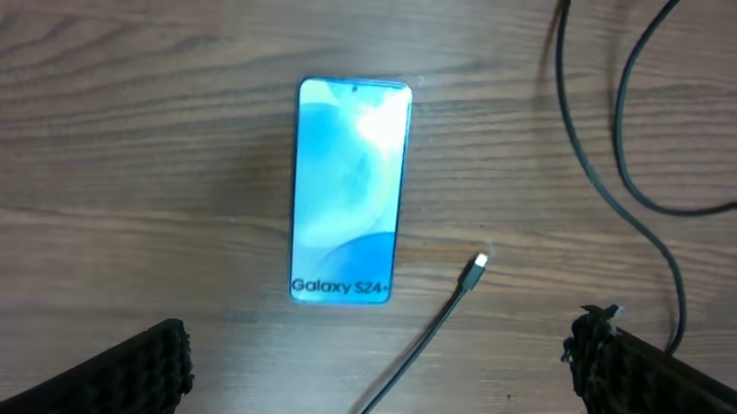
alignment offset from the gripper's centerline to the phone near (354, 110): left 0.010 meters / up 0.020 meters
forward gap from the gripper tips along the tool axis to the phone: 0.181 meters
